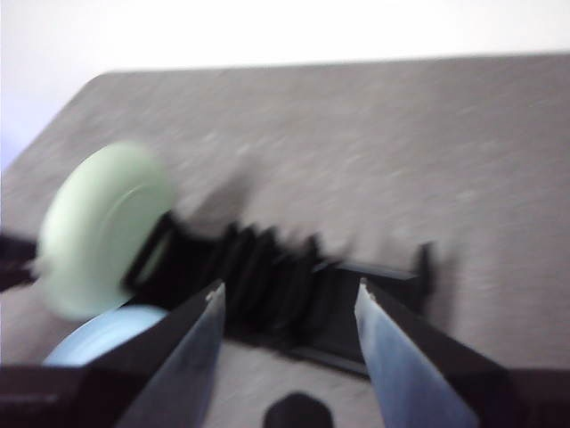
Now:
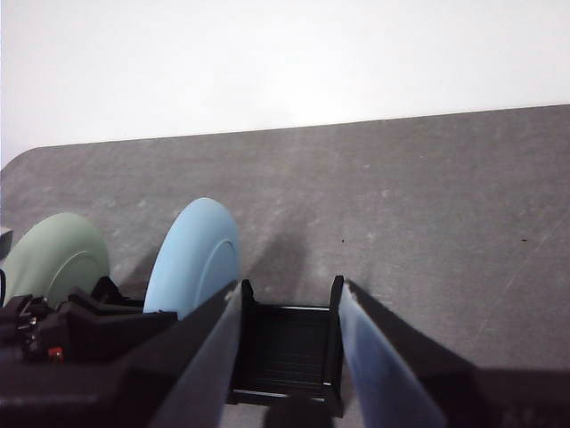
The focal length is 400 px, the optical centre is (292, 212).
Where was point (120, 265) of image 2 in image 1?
[184, 200]
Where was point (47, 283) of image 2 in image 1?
[103, 219]
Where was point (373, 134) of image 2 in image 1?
[478, 71]
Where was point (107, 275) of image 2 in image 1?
[169, 211]
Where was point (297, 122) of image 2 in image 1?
[384, 54]
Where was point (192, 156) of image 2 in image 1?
[263, 89]
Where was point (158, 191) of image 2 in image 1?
[225, 125]
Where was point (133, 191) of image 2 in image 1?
[200, 123]
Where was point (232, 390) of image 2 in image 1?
[291, 350]
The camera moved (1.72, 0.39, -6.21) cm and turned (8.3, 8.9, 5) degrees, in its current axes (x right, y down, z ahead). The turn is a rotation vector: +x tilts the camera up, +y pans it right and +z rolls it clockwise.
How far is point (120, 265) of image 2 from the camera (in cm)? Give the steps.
Match in image 1: (184, 200)
Lens distortion: small
Corrected for the turn = (184, 200) rotated by (-8.3, -8.9, -5) degrees = (115, 272)
Parallax in y = 272 - 265 = 7 px, too small to triangulate
Depth ~ 62.3 cm
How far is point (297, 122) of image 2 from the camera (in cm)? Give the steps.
Match in image 1: (384, 54)
Lens distortion: small
Corrected for the turn = (384, 54) rotated by (-8.3, -8.9, -5) degrees = (307, 116)
Parallax in x = 307 - 297 = 10 px
Pixels from centre = 307 - 292 = 15 px
Depth = (focal length * move right - pixels from centre * move ahead) / parallax = (400 * 1.72 - 15 * (-6.21)) / 10 = (688 - (-93.15)) / 10 = 781.15 / 10 = 78.1 cm
